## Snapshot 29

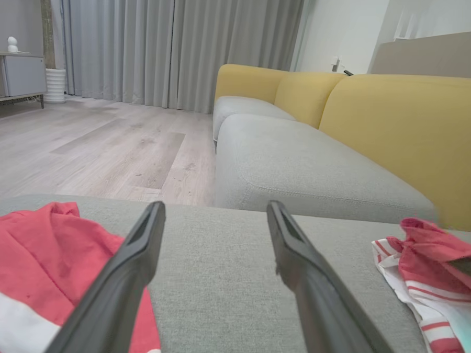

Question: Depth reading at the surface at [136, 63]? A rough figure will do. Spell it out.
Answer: three hundred twenty-seven centimetres

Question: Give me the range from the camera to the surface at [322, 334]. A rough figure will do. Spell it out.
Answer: six centimetres

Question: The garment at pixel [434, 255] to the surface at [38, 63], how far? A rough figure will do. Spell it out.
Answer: two hundred ninety-eight centimetres

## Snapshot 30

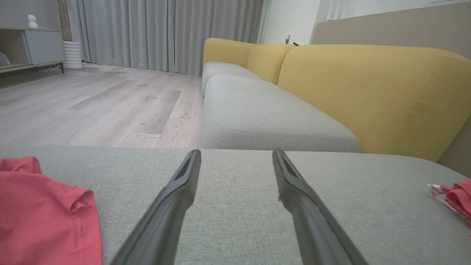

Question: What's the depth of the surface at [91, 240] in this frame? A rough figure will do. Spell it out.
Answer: fifteen centimetres

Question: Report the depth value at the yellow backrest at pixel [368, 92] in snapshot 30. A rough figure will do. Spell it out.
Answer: sixty-nine centimetres

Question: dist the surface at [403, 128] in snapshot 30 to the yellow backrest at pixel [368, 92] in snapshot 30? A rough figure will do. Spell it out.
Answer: nineteen centimetres

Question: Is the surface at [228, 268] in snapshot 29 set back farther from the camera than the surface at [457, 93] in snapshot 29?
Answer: no

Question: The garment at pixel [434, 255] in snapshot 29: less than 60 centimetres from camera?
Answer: yes

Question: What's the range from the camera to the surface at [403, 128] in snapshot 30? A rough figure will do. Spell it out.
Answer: fifty-eight centimetres

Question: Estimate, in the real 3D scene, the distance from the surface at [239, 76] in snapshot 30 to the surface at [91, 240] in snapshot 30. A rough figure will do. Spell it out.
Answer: one hundred thirty-two centimetres

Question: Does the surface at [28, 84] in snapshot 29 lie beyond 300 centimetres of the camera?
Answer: no

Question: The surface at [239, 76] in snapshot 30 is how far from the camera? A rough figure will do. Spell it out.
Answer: one hundred thirty-four centimetres

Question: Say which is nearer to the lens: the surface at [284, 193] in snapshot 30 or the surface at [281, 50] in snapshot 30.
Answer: the surface at [284, 193] in snapshot 30

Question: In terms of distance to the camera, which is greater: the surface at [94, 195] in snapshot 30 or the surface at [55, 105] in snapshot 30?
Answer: the surface at [55, 105] in snapshot 30

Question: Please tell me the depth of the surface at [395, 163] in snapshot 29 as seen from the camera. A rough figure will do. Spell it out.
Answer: ninety-five centimetres

